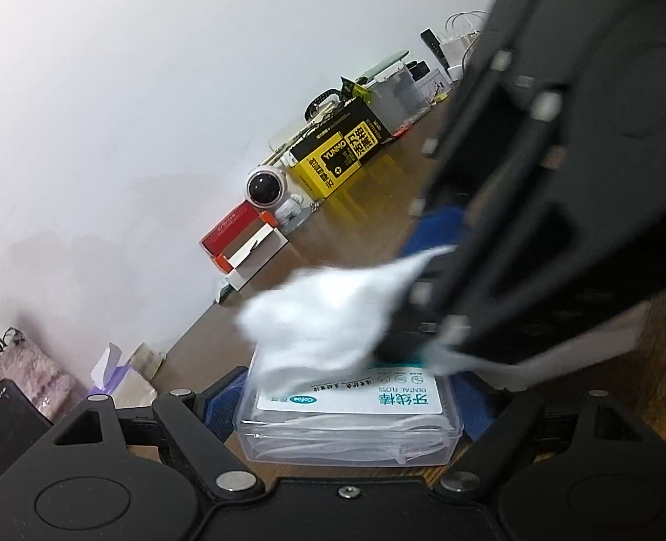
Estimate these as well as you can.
1. Give me the depth of the floss box seen at (347, 418). Measure in inches. Number only.
4.8
2. Range to point (495, 321)? Measure in inches. Number only.
2.7
3. Camera-to-point (260, 88) range? Measure in inches. Number only.
27.8
4. Point (189, 500): more than 0.9 in from the lens or not? Reply YES or NO.
YES
5. depth of point (270, 226)
Measure in inches. Number only.
24.6
6. Quick one: depth of point (113, 200)? Measure in inches. Number only.
24.6
7. What's the distance from my viewpoint to point (489, 415)? Measure in inches. Number only.
4.0
